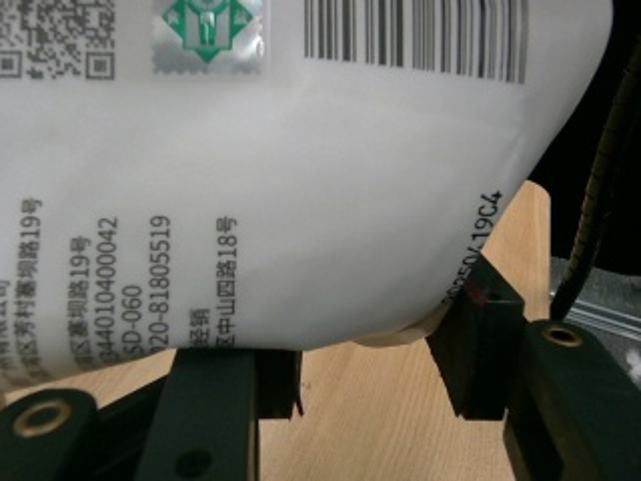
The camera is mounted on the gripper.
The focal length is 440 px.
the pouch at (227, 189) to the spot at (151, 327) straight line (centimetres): 2
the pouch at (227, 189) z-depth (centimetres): 6
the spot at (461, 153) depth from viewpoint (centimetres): 6
